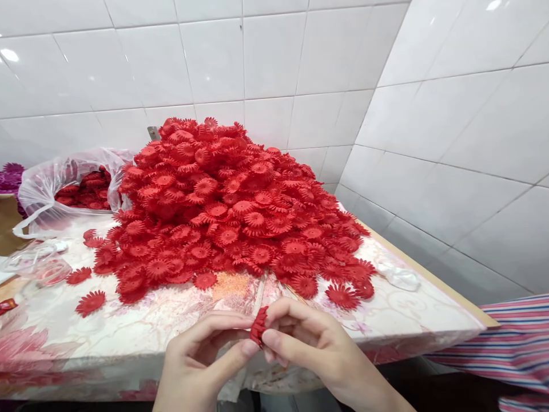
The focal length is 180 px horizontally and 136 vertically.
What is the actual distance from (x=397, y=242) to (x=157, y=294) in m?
0.691

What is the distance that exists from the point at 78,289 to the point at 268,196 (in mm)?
387

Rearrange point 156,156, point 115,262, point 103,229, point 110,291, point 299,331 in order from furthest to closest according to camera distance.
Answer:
point 103,229 → point 156,156 → point 115,262 → point 110,291 → point 299,331

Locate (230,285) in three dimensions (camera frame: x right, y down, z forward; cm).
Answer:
(-6.8, 16.4, 27.4)

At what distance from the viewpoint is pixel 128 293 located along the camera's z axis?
0.225 meters

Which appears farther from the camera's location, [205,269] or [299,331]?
[205,269]

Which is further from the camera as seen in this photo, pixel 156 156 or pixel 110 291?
pixel 156 156

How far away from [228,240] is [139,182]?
246mm

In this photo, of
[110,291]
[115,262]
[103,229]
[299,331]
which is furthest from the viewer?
[103,229]

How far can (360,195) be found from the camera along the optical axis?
2.474ft

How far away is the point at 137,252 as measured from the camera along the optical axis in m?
0.274

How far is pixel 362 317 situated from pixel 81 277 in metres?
0.438

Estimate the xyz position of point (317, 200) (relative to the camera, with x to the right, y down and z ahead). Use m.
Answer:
(0.084, -0.014, 0.418)

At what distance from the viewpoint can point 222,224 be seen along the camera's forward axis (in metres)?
0.320

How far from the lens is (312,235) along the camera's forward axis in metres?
0.354

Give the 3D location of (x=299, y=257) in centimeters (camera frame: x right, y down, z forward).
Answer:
(3.5, 10.4, 29.8)

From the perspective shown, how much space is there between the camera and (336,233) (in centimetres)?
39.3

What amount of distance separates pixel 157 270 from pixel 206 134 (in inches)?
14.01

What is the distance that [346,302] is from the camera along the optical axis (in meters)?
0.280

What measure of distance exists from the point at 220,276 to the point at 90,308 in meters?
0.198

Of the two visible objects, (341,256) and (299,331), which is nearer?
(299,331)

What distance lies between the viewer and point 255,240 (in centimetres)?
32.4

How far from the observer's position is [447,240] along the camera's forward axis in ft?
1.775
